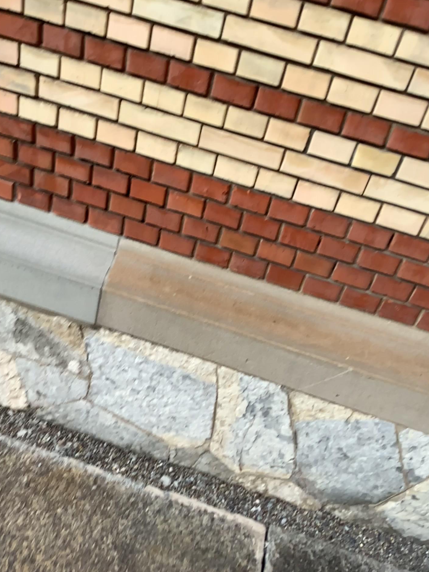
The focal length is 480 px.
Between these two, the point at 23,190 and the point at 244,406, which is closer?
the point at 23,190

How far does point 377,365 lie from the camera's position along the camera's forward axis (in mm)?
1545

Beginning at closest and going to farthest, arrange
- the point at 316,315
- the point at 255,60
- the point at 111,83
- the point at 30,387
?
1. the point at 255,60
2. the point at 111,83
3. the point at 316,315
4. the point at 30,387

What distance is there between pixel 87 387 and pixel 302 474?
878mm

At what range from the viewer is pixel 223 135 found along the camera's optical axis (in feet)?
4.54

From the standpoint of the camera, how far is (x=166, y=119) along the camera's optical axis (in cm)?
139

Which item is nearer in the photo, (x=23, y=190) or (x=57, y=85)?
(x=57, y=85)

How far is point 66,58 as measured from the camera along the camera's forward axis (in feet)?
4.49

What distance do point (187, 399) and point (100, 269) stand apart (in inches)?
22.2

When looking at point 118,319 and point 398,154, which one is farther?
point 118,319

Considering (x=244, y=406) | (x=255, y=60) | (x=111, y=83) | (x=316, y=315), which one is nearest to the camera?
(x=255, y=60)

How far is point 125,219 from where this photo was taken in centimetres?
157

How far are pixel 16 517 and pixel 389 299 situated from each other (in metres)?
1.41

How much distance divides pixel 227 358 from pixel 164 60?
0.94 meters

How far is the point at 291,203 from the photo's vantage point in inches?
56.4

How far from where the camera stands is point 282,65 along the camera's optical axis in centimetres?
126

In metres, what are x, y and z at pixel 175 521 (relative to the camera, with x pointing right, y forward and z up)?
(-0.14, 1.70, -0.83)

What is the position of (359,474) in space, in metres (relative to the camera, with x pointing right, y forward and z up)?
(0.53, 1.75, -0.69)

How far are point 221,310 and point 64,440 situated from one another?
2.81 feet

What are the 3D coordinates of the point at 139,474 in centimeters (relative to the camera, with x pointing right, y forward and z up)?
(-29, 183, -72)

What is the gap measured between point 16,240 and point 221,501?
121 cm

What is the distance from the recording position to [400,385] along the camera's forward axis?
154 centimetres

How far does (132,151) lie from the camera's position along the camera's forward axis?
4.78ft
